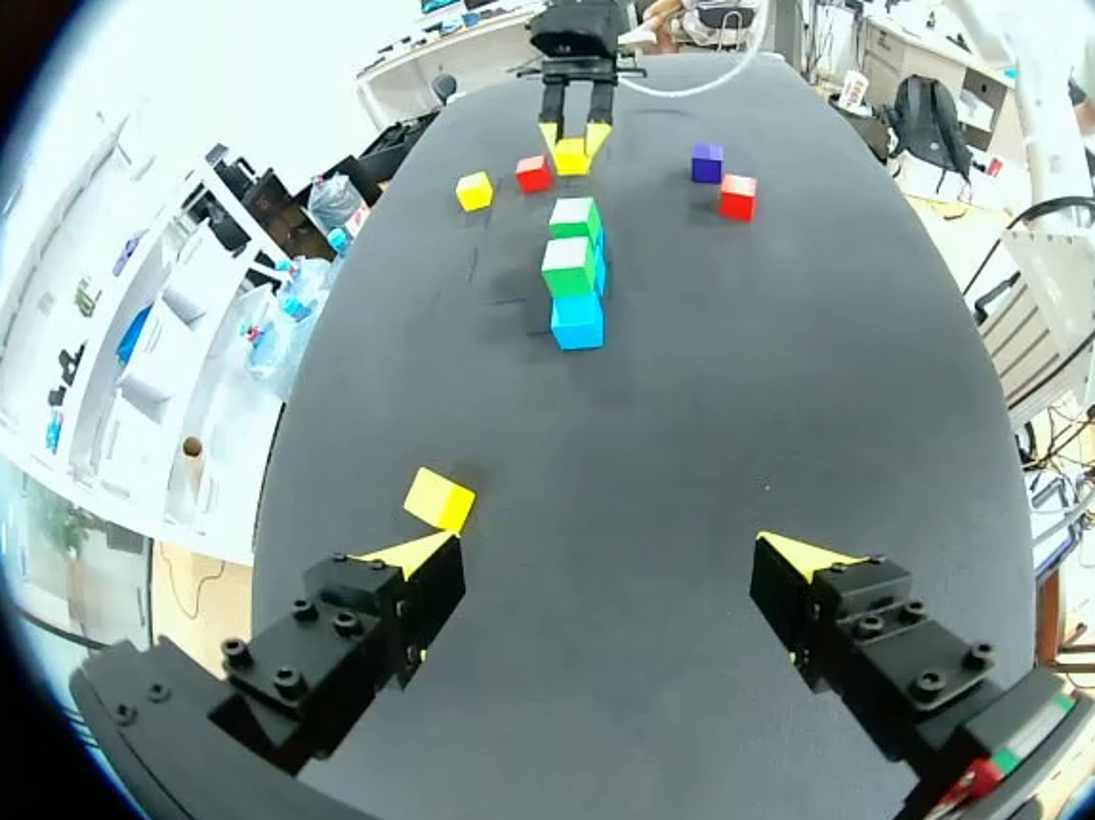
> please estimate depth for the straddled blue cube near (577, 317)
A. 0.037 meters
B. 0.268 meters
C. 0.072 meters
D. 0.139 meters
B
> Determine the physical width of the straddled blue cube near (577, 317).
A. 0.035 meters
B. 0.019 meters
A
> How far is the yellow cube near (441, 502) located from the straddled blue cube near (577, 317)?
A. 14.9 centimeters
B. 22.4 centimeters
A
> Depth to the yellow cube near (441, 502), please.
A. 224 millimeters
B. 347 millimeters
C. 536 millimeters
A
